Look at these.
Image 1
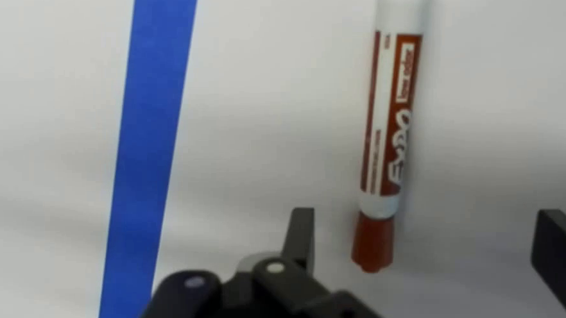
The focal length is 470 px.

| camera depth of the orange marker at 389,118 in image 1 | 18 centimetres. |
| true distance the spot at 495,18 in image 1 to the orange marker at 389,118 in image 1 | 6 centimetres. |
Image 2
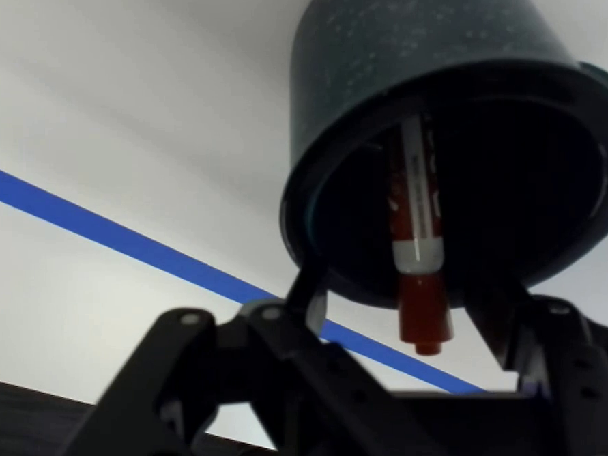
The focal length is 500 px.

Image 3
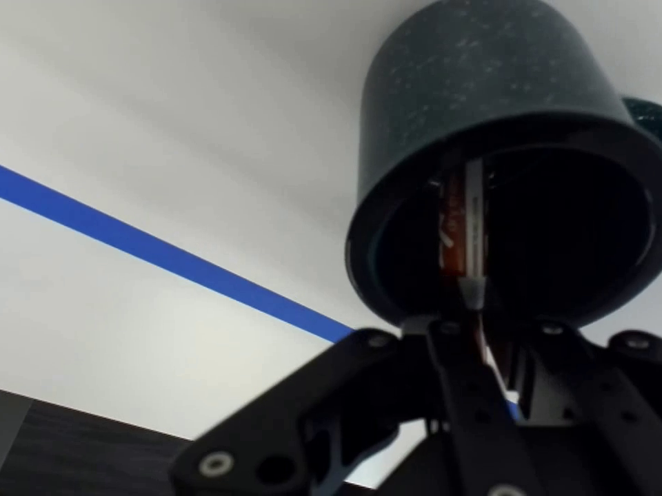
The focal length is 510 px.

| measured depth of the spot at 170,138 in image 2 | 24 centimetres. |
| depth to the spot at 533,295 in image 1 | 21 centimetres. |
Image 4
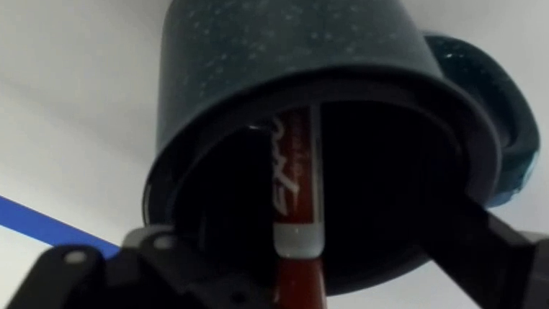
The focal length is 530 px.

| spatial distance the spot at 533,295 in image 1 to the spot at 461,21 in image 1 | 13 centimetres. |
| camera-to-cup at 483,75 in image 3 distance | 13 centimetres. |
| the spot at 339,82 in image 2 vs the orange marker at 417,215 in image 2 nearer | The spot at 339,82 in image 2. |
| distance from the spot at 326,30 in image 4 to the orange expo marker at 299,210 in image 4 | 5 centimetres. |
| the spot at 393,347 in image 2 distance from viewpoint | 41 centimetres. |
